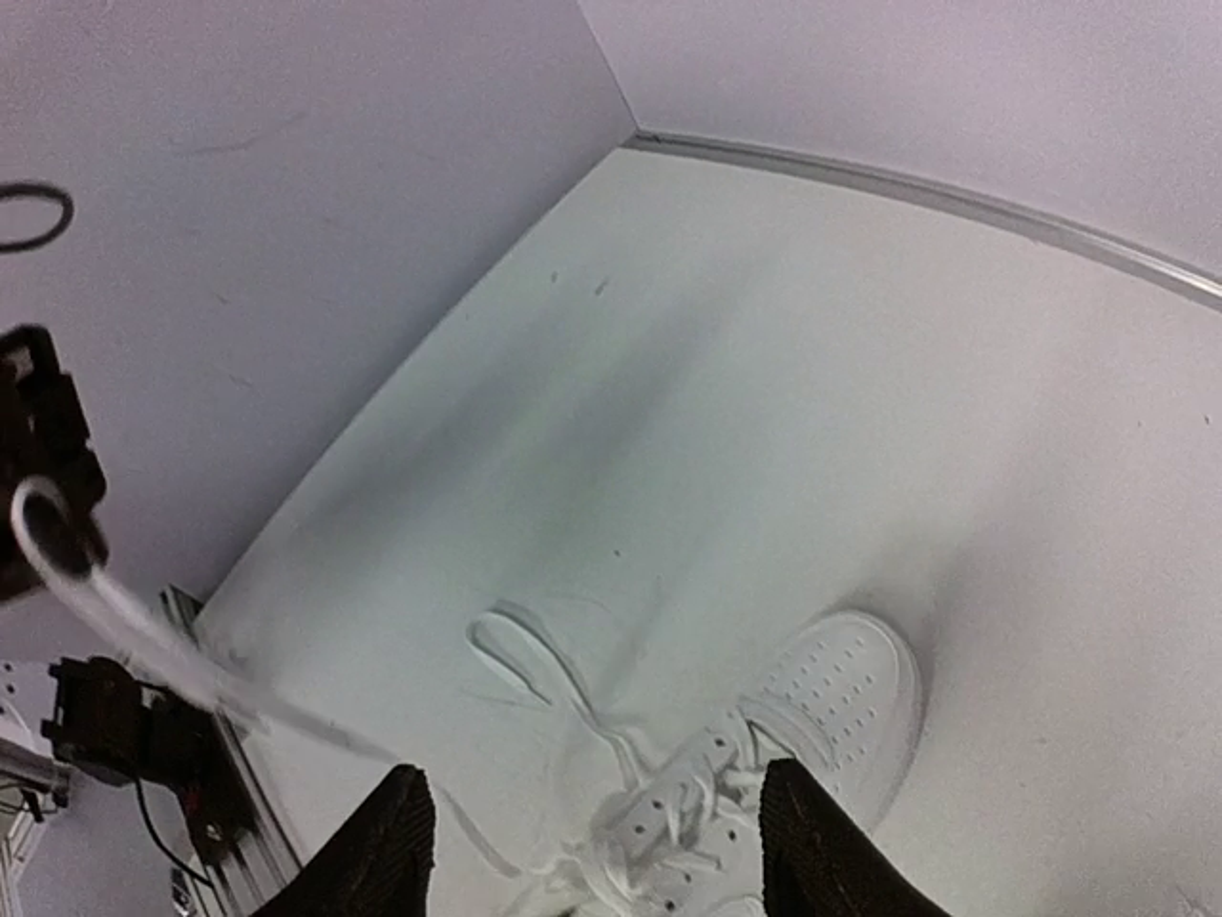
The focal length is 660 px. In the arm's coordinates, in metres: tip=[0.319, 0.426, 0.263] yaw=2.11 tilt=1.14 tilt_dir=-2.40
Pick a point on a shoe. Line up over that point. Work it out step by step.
Shoe: pixel (673, 845)
Going straight down, the gripper lands at: (807, 837)
Offset right in the picture ≈ -0.043 m
Offset up in the picture ≈ -0.001 m
Picture right, in the arm's axes = (cos(yaw), sin(yaw)) = (cos(2.11), sin(2.11)) = (-0.513, 0.858)
Picture up, in the arm's axes = (-sin(yaw), cos(yaw)) = (-0.858, -0.513)
Move = offset right × picture right + offset up × picture up = -0.043 × (-0.513, 0.858) + (-0.001) × (-0.858, -0.513) = (0.023, -0.036) m
Target = tip + move = (0.319, 0.426) + (0.023, -0.036) = (0.342, 0.390) m
Distance to move = √(0.023² + (-0.036)²) = 0.043 m
Lined up before moving (within 0.02 m)? 0.043 ≥ 0.02, so no
